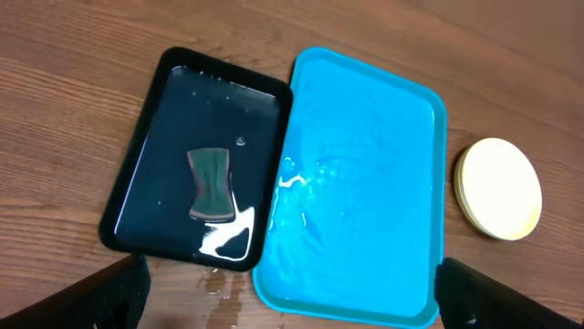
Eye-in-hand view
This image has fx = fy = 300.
What is the direct line distance between the surface at (234, 156) and the dark sponge at (213, 185)? 0.053 m
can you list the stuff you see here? there's a black tray, a blue tray, a small dark green piece, a pale round object, some water, a wooden surface and the dark tips of a gripper.
Say how far the turquoise tray at (365, 183) is from the point at (496, 190). 0.279 m
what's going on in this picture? a gripper is looking down at a wooden surface with a black tray holding a small dark green piece in a bit of water, a wet blue tray next to it, and a pale round object off to the right.
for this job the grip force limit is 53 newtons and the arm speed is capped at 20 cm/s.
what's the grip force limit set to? the grip force limit is 53 newtons.
